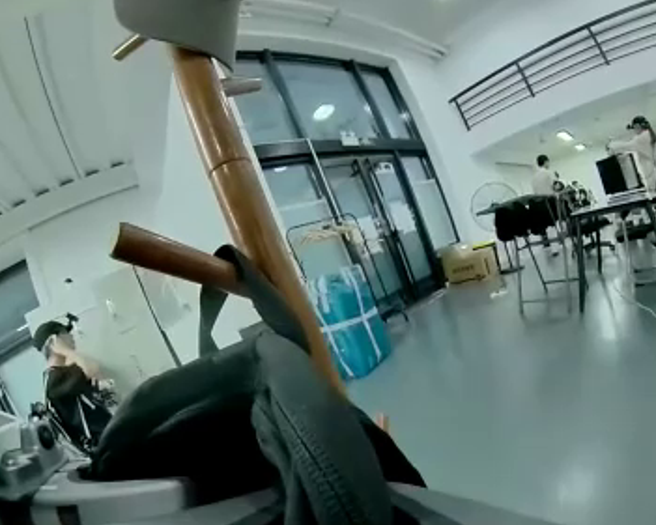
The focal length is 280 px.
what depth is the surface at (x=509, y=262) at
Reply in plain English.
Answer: It's roughly 4.15 meters from the lens.
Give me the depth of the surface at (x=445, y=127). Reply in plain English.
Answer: 5.23 meters.
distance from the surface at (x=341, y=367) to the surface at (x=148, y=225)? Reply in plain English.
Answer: 2.15 meters or so.
